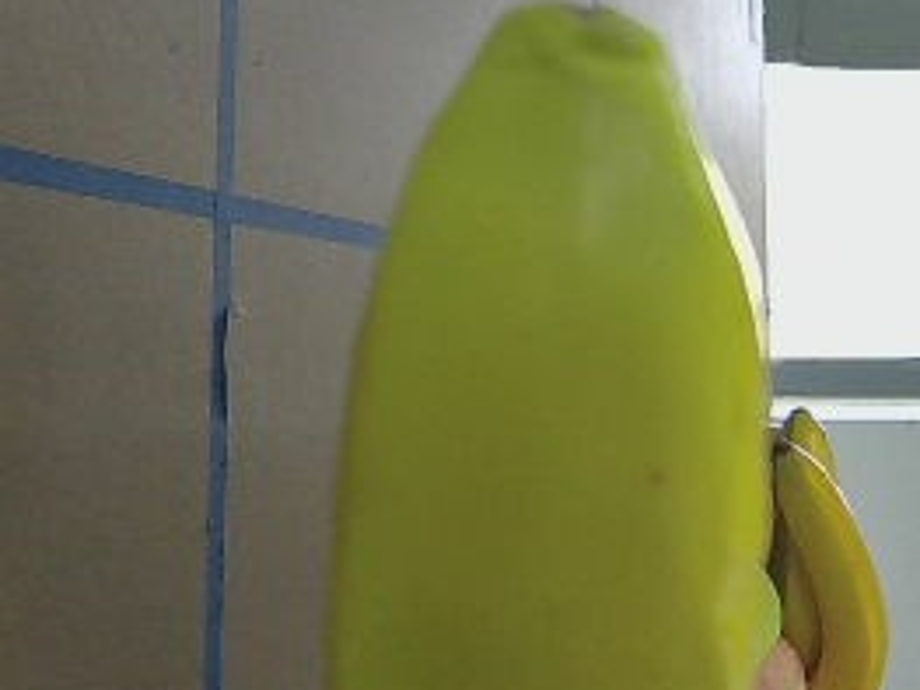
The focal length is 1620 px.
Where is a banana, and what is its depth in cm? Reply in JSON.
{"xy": [550, 618], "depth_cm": 12.1}
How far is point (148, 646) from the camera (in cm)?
53.5
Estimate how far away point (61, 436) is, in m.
0.50
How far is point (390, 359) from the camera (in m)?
0.13
